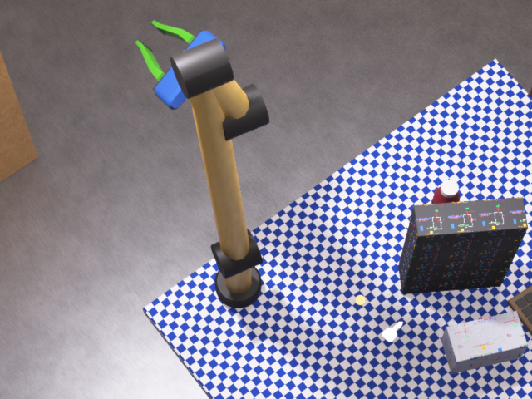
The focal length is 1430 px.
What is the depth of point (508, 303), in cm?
258.0
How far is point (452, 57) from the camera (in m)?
3.544
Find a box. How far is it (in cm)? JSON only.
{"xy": [460, 244], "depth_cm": 237.2}
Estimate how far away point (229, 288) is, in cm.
254.6
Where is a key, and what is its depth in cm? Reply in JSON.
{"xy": [391, 332], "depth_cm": 256.2}
